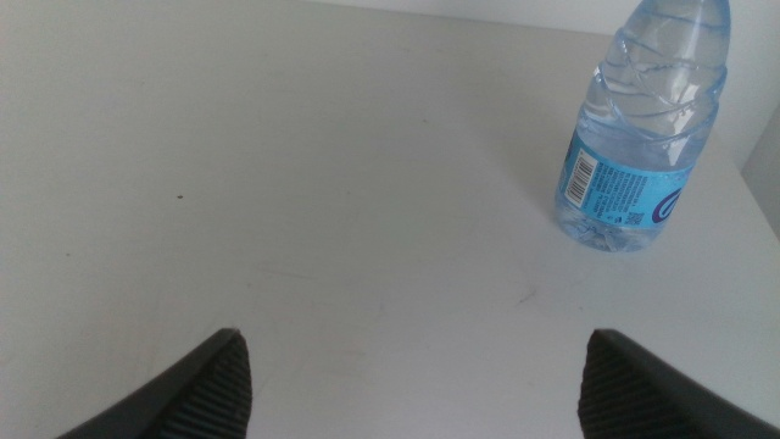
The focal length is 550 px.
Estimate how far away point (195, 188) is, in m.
0.34
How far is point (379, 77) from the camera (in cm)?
46.9
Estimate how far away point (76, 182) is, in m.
0.33
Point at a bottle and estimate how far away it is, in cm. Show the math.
Position in the image: (648, 110)
Opposite edges: (586, 95), (704, 141)
Span in pixels = √((704 − 586)² + (141 − 95)²) = 127 px
Physical span ≈ 6.1 cm
Depth = focal length × physical span ÷ span in pixels = 550 × 6.1 ÷ 127 = 26.4 cm
